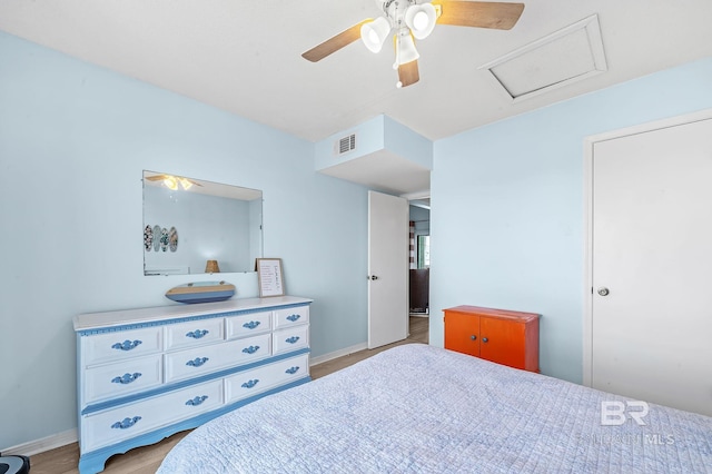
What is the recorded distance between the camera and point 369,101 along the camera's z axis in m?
2.50

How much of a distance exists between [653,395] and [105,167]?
13.3 feet

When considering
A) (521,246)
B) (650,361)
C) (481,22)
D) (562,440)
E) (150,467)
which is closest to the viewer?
(562,440)

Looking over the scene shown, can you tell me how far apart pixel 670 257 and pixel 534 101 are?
1.50 metres

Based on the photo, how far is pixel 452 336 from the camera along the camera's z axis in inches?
106

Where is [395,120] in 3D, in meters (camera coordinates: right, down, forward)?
(0.37, -1.10, 2.86)

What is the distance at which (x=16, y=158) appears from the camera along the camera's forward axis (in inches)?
70.5

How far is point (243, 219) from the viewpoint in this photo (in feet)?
9.25

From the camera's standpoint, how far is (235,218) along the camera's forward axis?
109 inches

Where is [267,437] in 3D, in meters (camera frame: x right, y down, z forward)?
(-0.27, 0.60, 0.91)

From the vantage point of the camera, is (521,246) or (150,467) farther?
(521,246)

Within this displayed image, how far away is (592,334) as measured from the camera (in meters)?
2.32

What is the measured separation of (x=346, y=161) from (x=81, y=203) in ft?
6.89

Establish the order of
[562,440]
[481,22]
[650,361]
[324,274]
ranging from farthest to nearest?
1. [324,274]
2. [650,361]
3. [481,22]
4. [562,440]

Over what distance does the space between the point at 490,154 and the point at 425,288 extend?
3.83 meters

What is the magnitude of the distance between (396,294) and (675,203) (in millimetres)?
2861

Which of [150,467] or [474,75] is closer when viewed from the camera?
[150,467]

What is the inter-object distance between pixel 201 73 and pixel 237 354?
2.03 metres

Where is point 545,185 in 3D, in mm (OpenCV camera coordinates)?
(1627, -444, 2590)

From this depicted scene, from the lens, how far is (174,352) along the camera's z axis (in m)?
1.94

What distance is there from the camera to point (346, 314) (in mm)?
3652

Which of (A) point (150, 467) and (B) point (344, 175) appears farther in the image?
(B) point (344, 175)

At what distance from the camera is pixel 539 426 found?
38.8 inches
